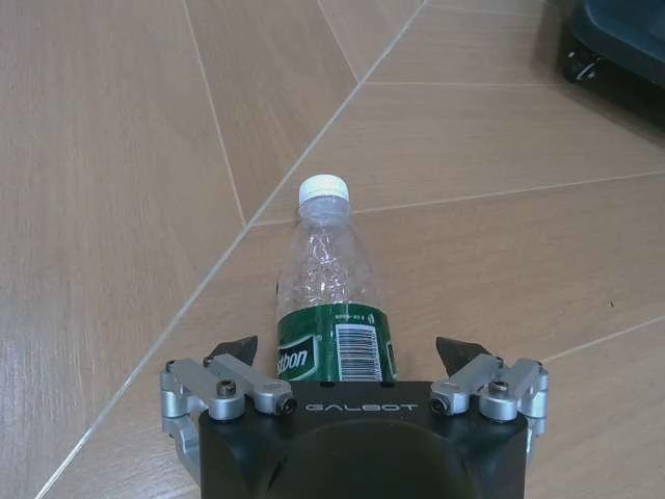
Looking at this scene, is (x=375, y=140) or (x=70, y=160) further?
(x=375, y=140)

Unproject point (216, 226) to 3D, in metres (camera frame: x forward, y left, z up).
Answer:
(0.270, 0.073, 0.018)

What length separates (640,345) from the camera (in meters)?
0.32

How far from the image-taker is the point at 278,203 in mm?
292

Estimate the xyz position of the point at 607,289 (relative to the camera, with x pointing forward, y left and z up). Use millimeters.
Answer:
(338, -236, -31)

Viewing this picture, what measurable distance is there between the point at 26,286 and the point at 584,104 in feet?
1.87

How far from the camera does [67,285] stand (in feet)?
0.75

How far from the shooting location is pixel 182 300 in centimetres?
24.1

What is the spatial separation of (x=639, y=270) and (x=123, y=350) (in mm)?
416

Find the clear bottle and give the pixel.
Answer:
(333, 292)

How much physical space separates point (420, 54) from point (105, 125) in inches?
12.72

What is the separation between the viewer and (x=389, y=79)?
1.309 ft

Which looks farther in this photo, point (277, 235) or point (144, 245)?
point (277, 235)

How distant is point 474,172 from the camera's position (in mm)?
365

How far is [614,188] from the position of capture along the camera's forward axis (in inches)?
16.15

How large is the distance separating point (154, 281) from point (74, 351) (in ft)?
0.18

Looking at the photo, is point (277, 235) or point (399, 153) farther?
point (399, 153)

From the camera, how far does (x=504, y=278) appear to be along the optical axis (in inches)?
12.36
